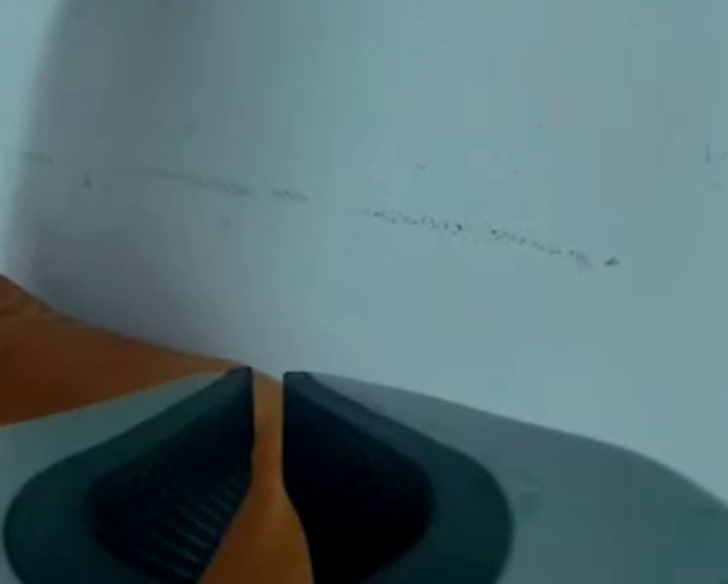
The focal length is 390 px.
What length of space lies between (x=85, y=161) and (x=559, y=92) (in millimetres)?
316

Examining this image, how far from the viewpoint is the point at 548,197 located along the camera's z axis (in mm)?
159

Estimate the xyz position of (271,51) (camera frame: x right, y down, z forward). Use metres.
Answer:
(-0.045, -0.124, 0.178)

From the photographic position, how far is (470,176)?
6.55 inches

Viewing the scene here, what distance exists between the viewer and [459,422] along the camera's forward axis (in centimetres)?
8.6

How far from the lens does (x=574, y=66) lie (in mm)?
141

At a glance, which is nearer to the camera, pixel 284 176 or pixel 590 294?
pixel 590 294

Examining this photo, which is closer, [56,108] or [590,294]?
[590,294]

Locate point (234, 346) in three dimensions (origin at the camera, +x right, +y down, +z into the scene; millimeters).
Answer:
(-73, 34, 229)

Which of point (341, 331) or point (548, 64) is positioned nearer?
point (548, 64)

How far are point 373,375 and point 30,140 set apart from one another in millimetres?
371

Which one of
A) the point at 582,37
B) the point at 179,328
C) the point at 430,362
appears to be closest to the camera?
the point at 582,37

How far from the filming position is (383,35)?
16.0 centimetres

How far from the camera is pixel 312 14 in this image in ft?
0.546

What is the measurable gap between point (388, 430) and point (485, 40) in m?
0.153

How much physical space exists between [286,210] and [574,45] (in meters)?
0.152

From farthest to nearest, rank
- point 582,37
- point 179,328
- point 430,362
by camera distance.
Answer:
point 179,328 > point 430,362 > point 582,37

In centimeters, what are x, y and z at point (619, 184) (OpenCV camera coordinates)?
(10.3, -3.6, 14.9)

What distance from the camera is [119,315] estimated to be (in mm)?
265

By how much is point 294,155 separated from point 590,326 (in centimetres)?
15.4

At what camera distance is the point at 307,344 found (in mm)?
212

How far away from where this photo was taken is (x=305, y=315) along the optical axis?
209 millimetres

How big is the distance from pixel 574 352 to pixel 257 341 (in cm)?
15.4
